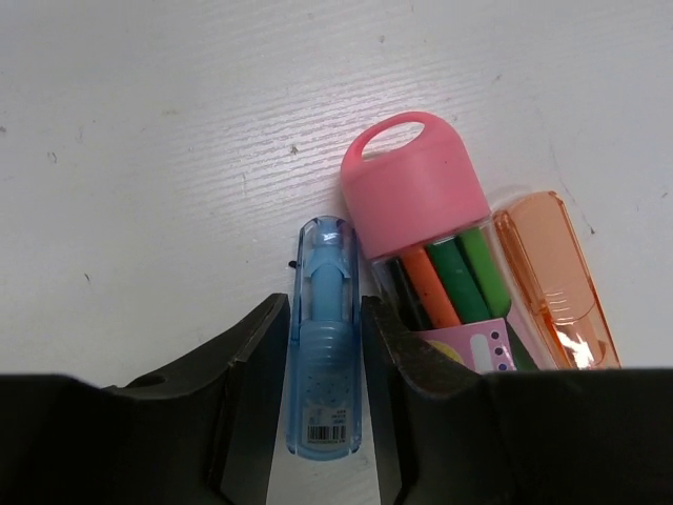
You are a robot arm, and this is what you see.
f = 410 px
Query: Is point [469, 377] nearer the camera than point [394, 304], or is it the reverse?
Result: Point [469, 377].
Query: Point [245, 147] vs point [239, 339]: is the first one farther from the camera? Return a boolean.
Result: True
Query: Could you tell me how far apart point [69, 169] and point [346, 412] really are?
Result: 0.128 meters.
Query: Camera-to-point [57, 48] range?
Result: 0.145 meters.
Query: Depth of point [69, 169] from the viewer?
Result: 0.145 meters.
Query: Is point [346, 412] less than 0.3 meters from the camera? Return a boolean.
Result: True
